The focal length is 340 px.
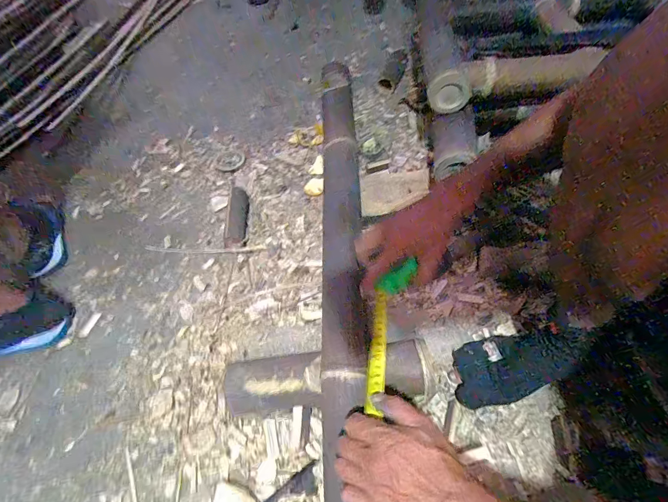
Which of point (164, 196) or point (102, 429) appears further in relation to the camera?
point (164, 196)

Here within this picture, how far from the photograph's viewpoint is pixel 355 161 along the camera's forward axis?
75.1 centimetres

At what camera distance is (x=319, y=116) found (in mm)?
870

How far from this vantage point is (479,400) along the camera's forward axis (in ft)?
1.649

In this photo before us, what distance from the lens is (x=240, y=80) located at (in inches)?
37.04

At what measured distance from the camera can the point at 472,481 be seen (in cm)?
31.8

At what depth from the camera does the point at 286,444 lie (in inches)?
19.14

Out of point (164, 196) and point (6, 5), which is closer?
point (6, 5)

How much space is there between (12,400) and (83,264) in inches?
9.95

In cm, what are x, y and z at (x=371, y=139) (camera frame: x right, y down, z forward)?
(8.8, -26.3, 79.2)

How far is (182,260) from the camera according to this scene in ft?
2.219

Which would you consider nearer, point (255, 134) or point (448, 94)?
point (448, 94)

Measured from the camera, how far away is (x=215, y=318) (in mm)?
600

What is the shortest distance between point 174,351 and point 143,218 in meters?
0.343

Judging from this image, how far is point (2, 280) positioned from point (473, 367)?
844mm

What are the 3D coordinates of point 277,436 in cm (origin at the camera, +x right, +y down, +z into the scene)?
(-8.2, 27.1, 49.2)

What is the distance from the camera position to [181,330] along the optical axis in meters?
0.597

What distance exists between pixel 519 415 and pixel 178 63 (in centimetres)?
110.8

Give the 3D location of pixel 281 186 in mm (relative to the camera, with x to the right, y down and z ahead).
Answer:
(-119, -147, 765)

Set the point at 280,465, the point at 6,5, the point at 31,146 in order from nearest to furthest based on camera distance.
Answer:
1. the point at 280,465
2. the point at 6,5
3. the point at 31,146

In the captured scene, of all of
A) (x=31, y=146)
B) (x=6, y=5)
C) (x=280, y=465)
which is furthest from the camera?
(x=31, y=146)

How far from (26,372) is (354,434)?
0.576 meters

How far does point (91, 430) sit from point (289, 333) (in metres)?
0.333
